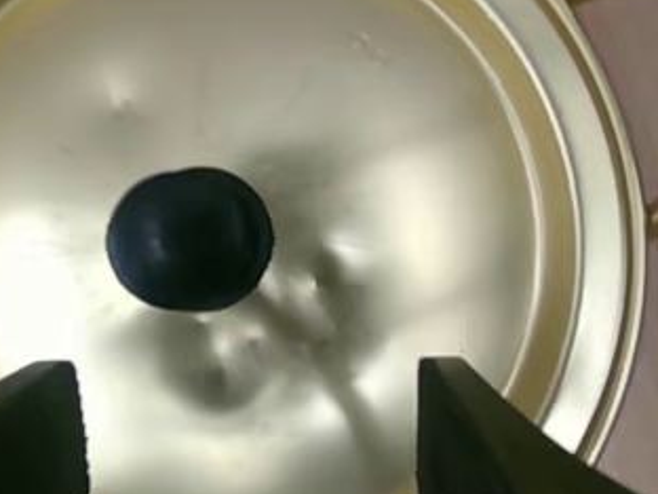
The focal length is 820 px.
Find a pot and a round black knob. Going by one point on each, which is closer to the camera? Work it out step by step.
Pot: pixel (218, 119), depth ≈ 16.8 cm
Round black knob: pixel (188, 231), depth ≈ 13.5 cm
Comparison: 13.5 < 16.8
Closer to the camera: round black knob
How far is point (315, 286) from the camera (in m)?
0.162
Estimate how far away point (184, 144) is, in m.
0.168
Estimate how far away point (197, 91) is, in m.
0.169
